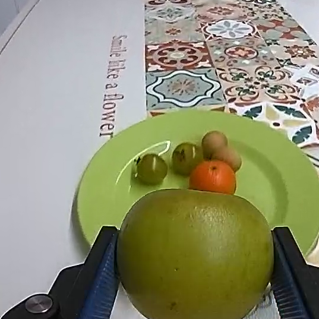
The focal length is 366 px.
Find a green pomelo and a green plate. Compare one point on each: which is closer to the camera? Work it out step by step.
Green pomelo: pixel (195, 262), depth: about 9.0 cm
Green plate: pixel (281, 191), depth: about 32.7 cm
Comparison: 9.0 < 32.7
Closer: green pomelo
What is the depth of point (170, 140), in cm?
37.4
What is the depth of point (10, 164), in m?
0.364
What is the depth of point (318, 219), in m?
0.287
